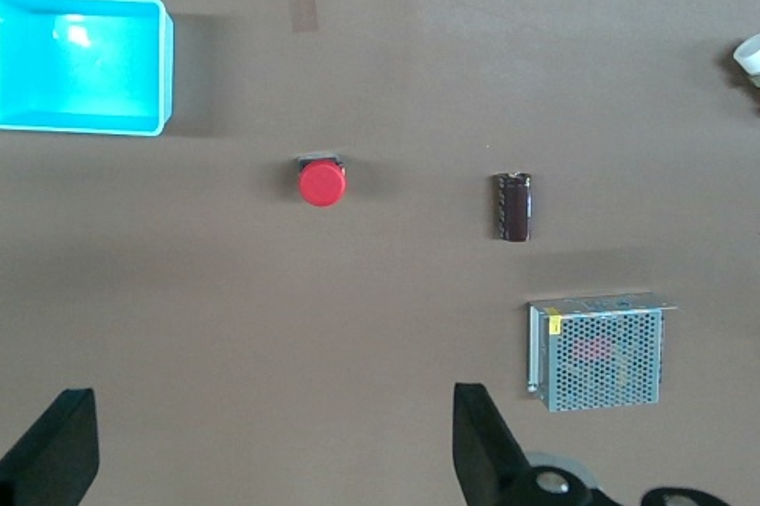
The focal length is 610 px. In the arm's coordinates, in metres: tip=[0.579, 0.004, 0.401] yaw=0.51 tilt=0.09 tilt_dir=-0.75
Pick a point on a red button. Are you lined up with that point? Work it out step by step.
Red button: pixel (320, 180)
Where the gripper would land: (294, 165)
Offset right in the image ≈ 0.022 m
Offset up in the image ≈ -0.002 m
Image right, in the arm's axes = (cos(yaw), sin(yaw)) = (cos(0.51), sin(0.51)) = (0.873, 0.488)
Image up, in the arm's axes = (-sin(yaw), cos(yaw)) = (-0.488, 0.873)
Move = offset right · image right + offset up · image up = 0.022 · (0.873, 0.488) + (-0.002) · (-0.488, 0.873) = (0.020, 0.009) m
Goal = tip + move = (0.579, 0.004) + (0.020, 0.009) = (0.599, 0.013) m
Distance to move = √(0.020² + 0.009²) = 0.022 m
Lined up (within 0.02 m)? 0.022 ≥ 0.02, so no
